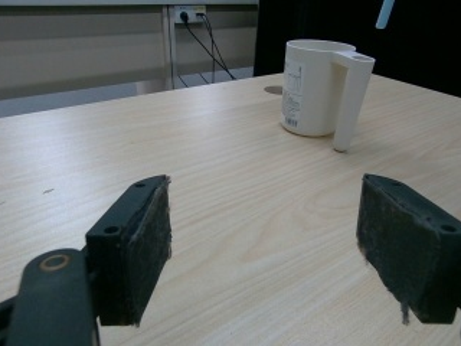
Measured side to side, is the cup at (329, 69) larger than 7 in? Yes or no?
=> no
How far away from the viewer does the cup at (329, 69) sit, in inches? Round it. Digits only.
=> 13
